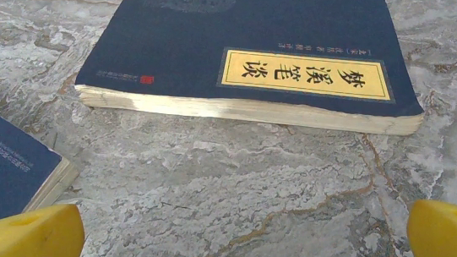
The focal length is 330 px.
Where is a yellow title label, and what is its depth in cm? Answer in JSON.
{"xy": [250, 56], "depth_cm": 19.7}
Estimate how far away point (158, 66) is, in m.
0.188
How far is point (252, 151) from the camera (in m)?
0.172
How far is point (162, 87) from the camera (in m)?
0.178
